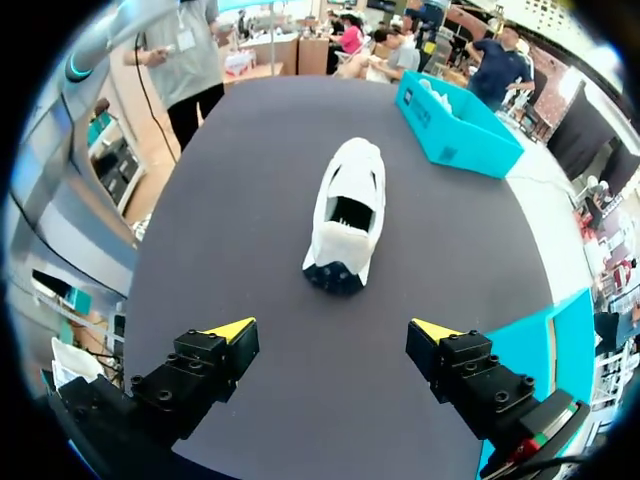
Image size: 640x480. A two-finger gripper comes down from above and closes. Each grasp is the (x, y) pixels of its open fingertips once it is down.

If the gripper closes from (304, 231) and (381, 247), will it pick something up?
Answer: Yes

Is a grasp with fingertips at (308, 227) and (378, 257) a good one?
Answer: Yes

